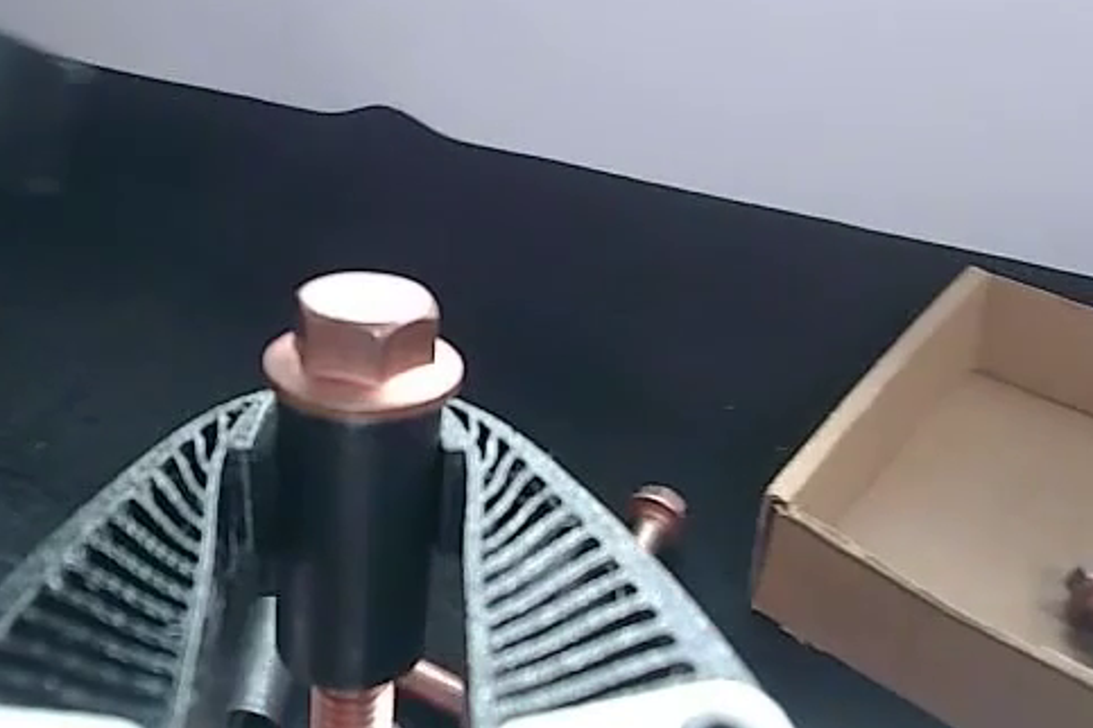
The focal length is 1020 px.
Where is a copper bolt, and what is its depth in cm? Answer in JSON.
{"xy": [657, 512], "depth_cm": 29.8}
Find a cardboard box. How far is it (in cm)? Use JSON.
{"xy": [928, 523], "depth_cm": 30.6}
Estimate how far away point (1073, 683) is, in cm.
22.2
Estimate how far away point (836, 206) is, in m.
0.474
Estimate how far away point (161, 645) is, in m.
0.089
